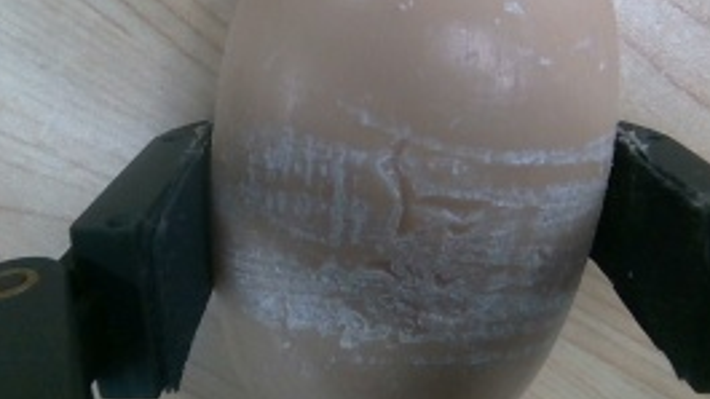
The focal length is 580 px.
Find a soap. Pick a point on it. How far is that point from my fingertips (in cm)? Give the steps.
Where the fingertips would meet: pixel (420, 175), depth ~ 11.2 cm
Soap: pixel (419, 78), depth ~ 6.5 cm
Ahead = object depth - fingertip depth = 6.5 - 11.2 = -4.7 cm
Right of the fingertips ~ -0.4 cm
Down from the fingertips ~ -1.4 cm
Total distance = sqrt(ahead**2 + right**2 + down**2) = sqrt((-4.7)**2 + (-0.4)**2 + (-1.4)**2) = 4.9 cm
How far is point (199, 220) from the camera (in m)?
0.078
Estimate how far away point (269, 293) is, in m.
0.077
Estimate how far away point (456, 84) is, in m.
0.066
